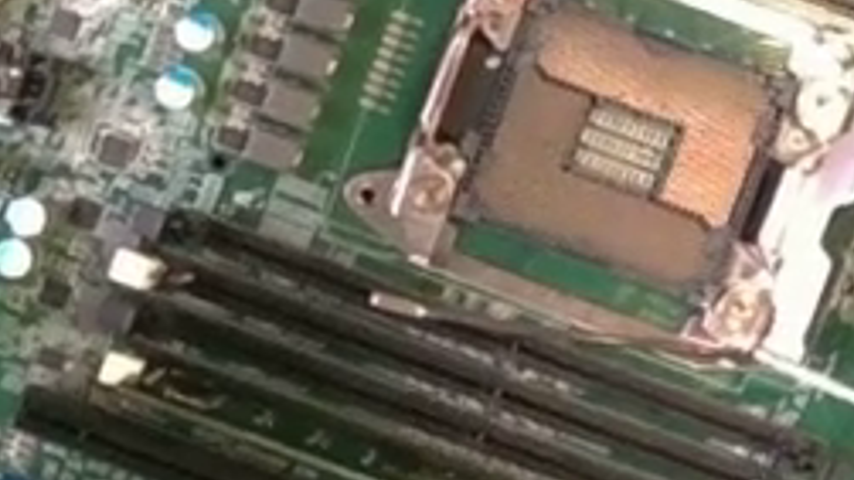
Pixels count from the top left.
[request] The gripper's maximum opening is 2 centimeters. Is the bare socket narrow enough to go between the fingers?
[reply] no
[request] The bare socket doesn't move. Which way, right or left, does the motherboard at pixel (168, 39) need to travel in the image to reach it?
[reply] right
[request] In the image, is the bare socket up or down from the motherboard at pixel (168, 39)?
[reply] down
